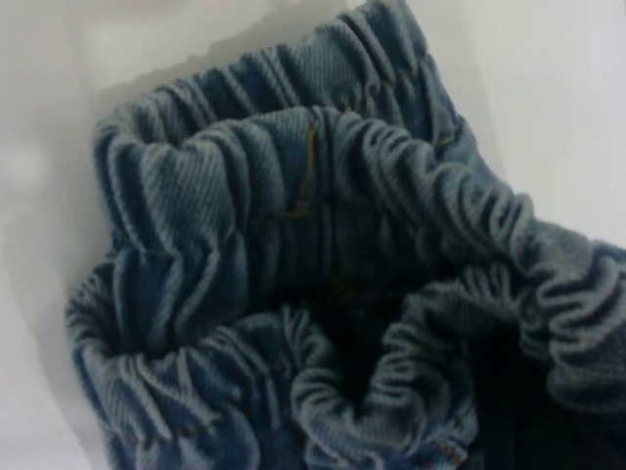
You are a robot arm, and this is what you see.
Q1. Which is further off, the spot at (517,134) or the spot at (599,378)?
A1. The spot at (517,134)

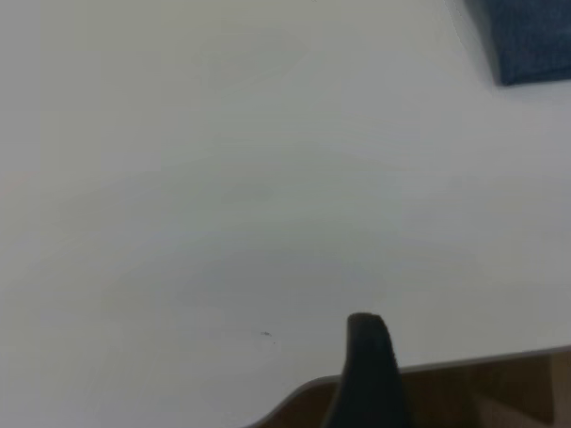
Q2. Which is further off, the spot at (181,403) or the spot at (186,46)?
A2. The spot at (186,46)

